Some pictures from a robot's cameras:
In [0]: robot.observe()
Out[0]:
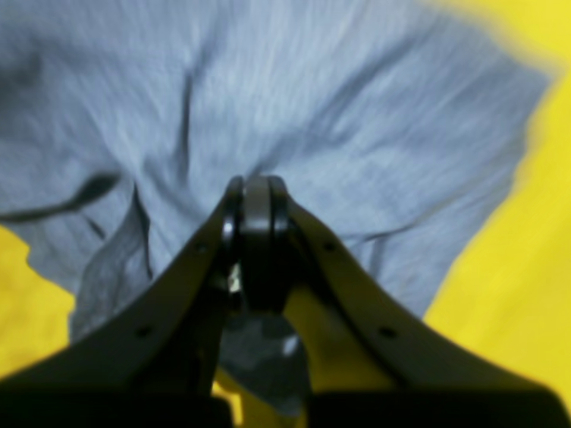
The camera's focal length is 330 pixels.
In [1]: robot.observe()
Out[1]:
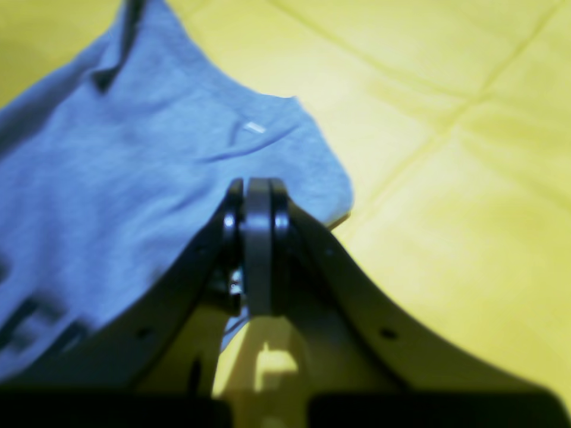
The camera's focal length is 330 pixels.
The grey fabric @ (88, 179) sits 9 inches from the camera.
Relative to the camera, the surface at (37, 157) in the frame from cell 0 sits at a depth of 6 inches.
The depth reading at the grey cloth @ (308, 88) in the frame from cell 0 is 7 inches.
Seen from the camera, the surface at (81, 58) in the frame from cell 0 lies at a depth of 7 inches.
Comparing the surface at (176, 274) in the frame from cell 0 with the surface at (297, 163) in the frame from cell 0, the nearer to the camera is the surface at (176, 274) in the frame from cell 0.
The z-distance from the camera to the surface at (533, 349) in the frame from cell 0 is 8 inches.
